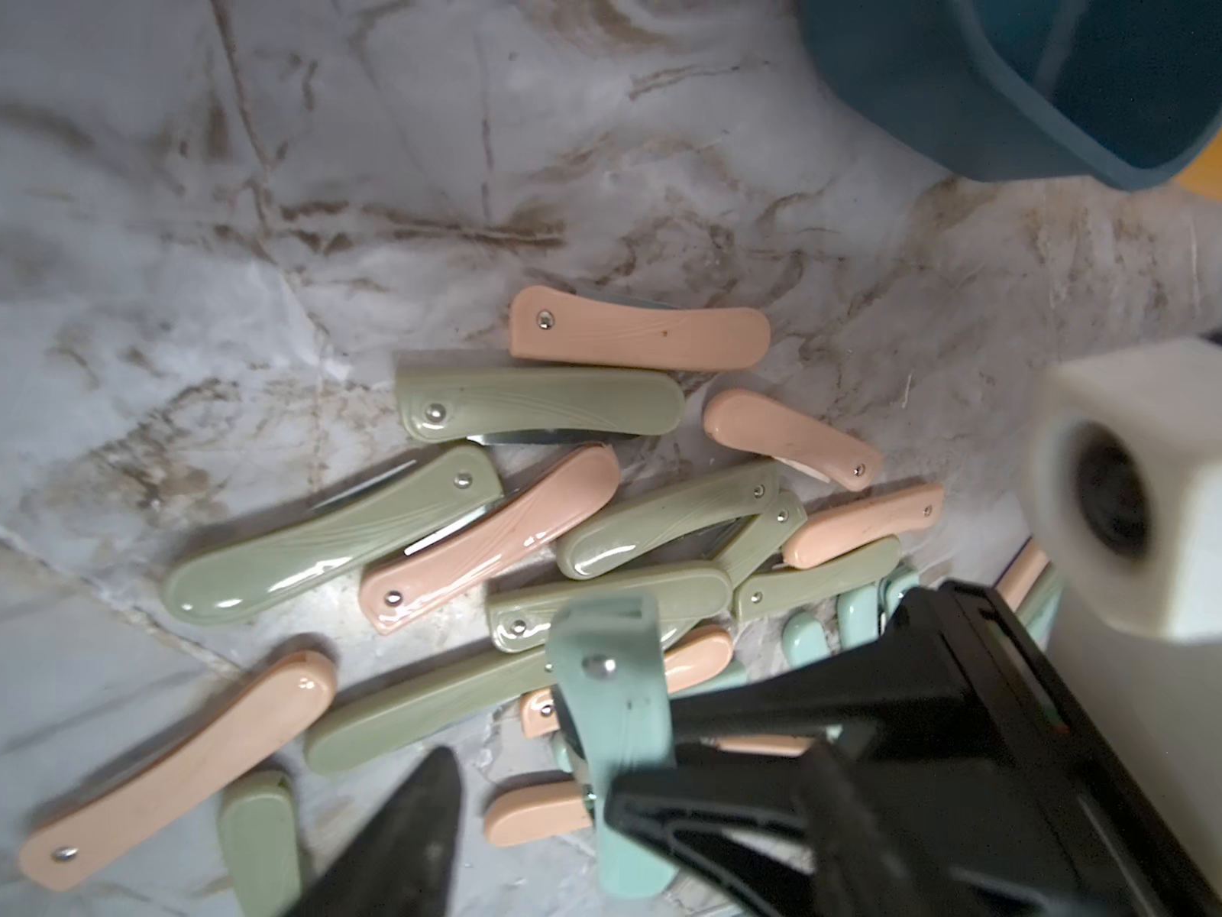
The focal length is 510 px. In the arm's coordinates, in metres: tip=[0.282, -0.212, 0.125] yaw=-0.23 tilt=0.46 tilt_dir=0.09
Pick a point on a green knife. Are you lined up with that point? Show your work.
Green knife: at (726, 494)
Spot straight below the gripper: (615, 733)
Gap right in the picture ≈ 0.088 m
Gap up in the picture ≈ 0.002 m
Picture right, in the arm's axes = (cos(yaw), sin(yaw)) = (cos(-0.23), sin(-0.23)) = (0.974, -0.228)
Picture up, in the arm's axes = (-sin(yaw), cos(yaw)) = (0.228, 0.974)
Move = gap right · picture right + gap up · picture up = 0.088 · (0.974, -0.228) + 0.002 · (0.228, 0.974) = (0.086, -0.018) m
Goal = tip + move = (0.282, -0.212) + (0.086, -0.018) = (0.368, -0.230) m
Distance to move = √(0.086² + (-0.018)²) = 0.088 m
Lined up (within 0.02 m)? 0.088 ≥ 0.02, so no
